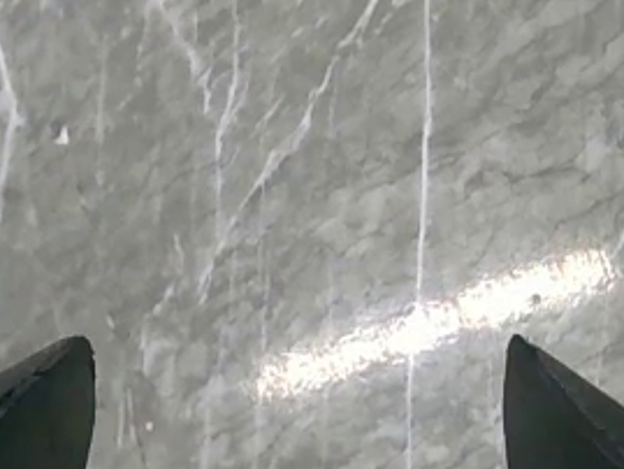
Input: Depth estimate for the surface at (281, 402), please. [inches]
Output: 15.8
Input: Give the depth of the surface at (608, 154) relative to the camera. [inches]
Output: 13.1
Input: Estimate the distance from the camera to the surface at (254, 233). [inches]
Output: 16.4
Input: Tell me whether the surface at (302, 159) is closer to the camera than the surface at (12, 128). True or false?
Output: true
